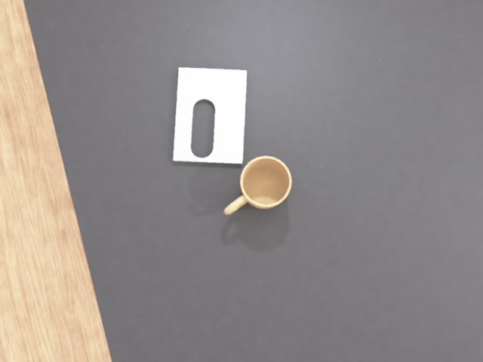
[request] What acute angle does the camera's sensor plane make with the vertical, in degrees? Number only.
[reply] 82
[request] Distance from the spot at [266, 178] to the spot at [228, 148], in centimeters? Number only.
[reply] 8.4
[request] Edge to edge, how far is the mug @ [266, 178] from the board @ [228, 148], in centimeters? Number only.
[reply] 1.6
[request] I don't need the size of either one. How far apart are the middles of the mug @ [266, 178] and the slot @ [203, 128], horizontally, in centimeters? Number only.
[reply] 14.5
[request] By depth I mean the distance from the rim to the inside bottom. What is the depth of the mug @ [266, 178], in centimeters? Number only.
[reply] 7.1
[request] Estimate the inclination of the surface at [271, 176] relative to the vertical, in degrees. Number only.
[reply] 90
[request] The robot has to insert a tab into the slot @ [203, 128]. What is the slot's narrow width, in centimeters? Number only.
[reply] 4.1
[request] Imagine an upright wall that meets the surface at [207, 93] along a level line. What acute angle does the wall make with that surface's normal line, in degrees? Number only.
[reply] 0
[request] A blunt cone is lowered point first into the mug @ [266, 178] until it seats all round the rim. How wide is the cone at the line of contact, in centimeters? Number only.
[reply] 7.6
